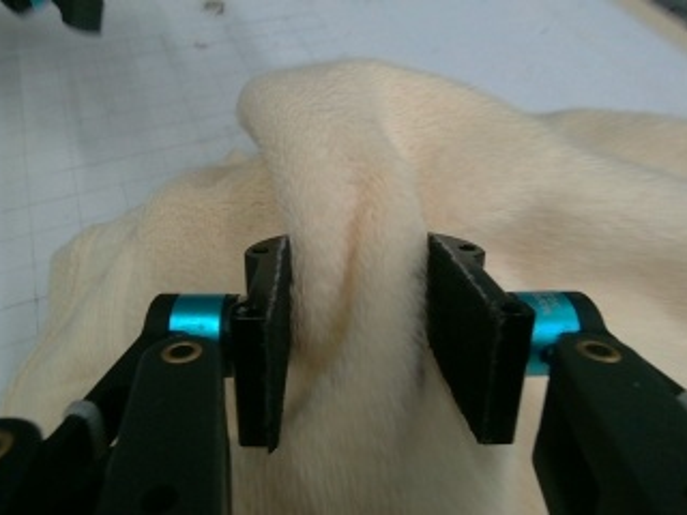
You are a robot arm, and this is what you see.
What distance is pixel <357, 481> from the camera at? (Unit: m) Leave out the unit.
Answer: 0.090
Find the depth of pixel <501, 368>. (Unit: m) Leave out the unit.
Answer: 0.075
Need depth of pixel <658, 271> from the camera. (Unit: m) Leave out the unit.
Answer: 0.181
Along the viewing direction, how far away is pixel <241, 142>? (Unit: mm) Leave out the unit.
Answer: 270
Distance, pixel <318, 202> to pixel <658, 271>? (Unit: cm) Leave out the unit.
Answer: 14.0
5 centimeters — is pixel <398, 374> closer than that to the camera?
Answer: no
